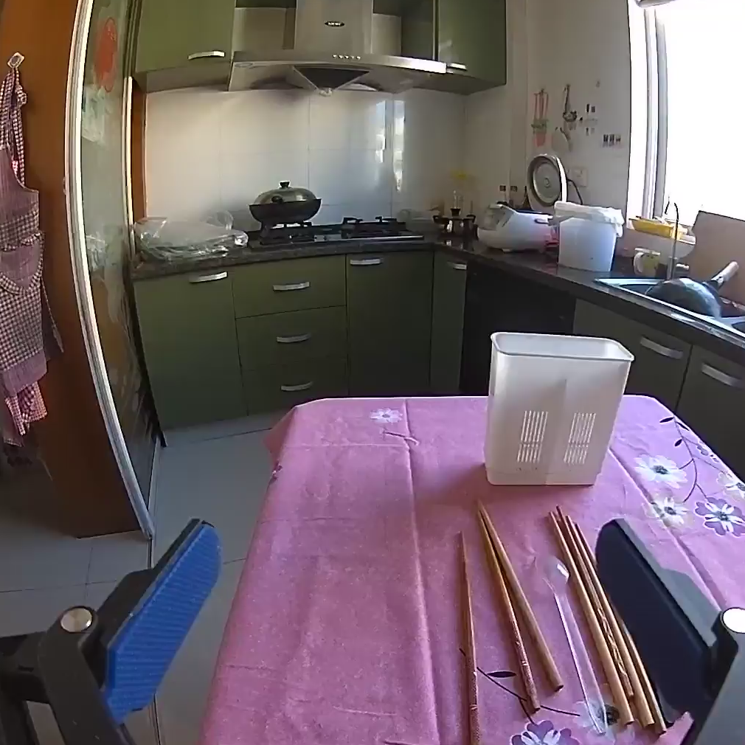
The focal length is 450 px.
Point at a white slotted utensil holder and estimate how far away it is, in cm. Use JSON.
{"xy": [556, 419], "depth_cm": 45.0}
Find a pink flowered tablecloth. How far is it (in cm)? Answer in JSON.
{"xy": [353, 593], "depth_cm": 35.6}
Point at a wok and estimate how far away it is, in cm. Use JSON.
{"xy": [286, 207], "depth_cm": 174.5}
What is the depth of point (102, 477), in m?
1.176
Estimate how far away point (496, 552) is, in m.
0.401
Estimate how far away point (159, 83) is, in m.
1.455
